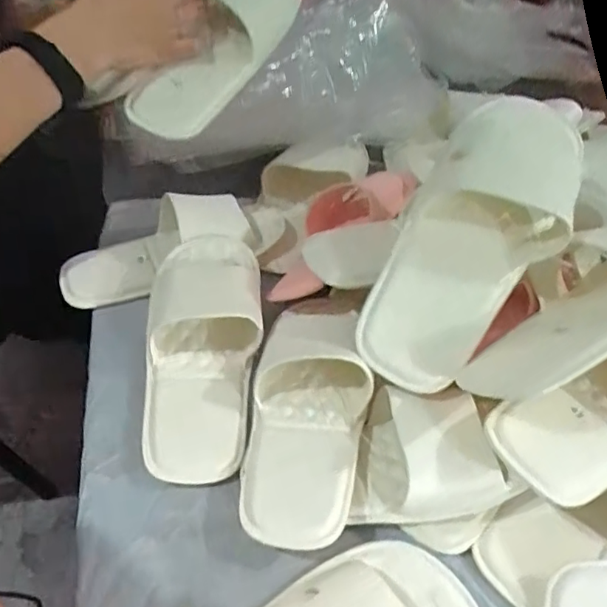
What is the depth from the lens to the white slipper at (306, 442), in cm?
46.6
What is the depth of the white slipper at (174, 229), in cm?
61.2
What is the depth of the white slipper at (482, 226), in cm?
48.1
